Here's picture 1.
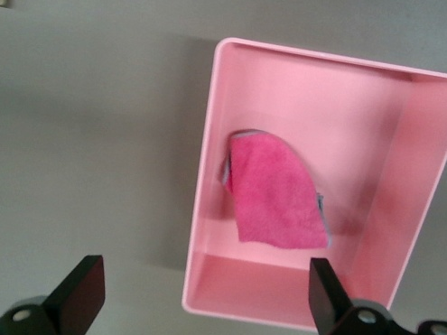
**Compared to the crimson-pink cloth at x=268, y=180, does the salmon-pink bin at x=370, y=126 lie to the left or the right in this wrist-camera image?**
Right

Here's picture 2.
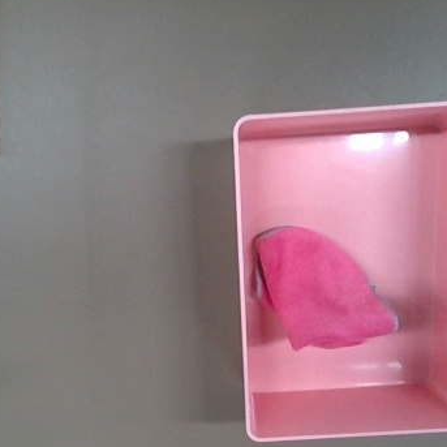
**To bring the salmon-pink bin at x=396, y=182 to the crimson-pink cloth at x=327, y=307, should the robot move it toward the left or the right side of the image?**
Left

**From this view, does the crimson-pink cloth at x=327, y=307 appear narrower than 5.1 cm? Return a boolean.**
False

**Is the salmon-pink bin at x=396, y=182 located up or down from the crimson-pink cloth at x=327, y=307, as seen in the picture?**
Up

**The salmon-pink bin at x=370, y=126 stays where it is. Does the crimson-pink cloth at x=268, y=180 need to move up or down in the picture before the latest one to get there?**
Up

